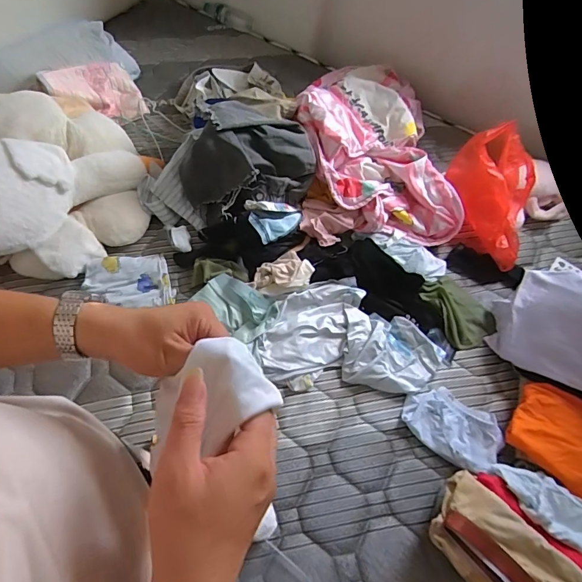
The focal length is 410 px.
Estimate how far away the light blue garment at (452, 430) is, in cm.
83.7
